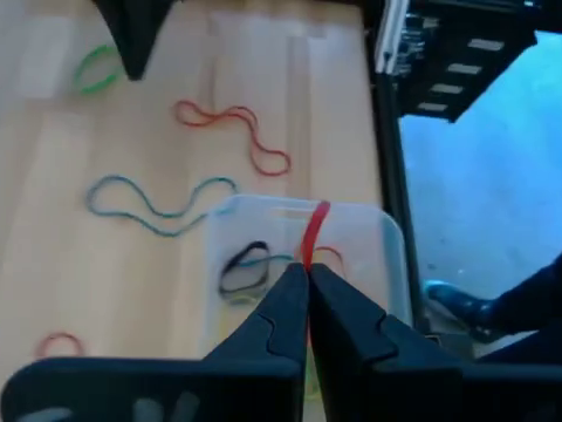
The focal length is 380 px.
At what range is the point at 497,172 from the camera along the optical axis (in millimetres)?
1373

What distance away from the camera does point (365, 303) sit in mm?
80

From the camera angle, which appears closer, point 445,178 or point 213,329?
point 213,329

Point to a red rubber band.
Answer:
(315, 229)

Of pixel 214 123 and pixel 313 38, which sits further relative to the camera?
pixel 313 38

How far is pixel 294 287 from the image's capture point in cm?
8.8

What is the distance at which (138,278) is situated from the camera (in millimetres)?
305

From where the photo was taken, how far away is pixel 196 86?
15.36 inches

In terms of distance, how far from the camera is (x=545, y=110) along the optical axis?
1.539 metres

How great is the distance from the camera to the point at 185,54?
40.4 cm

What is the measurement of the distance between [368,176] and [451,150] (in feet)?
3.722

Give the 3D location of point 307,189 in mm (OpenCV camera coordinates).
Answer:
(24, -21, 366)

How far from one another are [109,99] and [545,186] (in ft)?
4.918

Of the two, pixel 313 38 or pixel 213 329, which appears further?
pixel 313 38

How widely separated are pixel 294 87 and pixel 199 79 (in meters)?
0.101

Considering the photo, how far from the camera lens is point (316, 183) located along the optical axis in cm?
37.0

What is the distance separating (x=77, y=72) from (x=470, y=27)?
464 millimetres

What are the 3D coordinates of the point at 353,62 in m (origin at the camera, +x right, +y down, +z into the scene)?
(0.082, -0.169, 0.440)
